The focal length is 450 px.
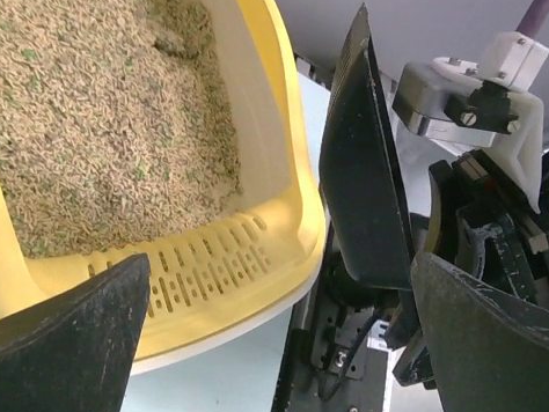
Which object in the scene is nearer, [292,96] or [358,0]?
[292,96]

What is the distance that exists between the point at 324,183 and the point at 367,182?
1.7 centimetres

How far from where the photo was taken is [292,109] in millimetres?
376

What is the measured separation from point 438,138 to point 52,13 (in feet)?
1.13

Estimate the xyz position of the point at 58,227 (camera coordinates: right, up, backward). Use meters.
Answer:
(-0.170, -0.017, -0.360)

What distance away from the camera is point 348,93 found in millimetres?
155

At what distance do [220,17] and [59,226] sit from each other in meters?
0.25

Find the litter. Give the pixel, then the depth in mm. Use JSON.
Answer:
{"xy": [85, 116], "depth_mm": 385}

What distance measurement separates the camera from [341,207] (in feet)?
0.59

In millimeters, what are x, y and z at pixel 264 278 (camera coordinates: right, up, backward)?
(-7, -56, -349)

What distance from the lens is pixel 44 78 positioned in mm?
365

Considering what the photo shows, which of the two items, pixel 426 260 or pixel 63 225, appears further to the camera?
pixel 63 225

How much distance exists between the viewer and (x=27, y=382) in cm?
8.0

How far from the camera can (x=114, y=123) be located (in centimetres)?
40.2

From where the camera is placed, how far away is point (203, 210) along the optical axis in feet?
1.45

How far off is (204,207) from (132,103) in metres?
0.12

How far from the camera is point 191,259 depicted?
1.084 feet

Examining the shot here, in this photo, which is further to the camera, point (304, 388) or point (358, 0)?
point (358, 0)
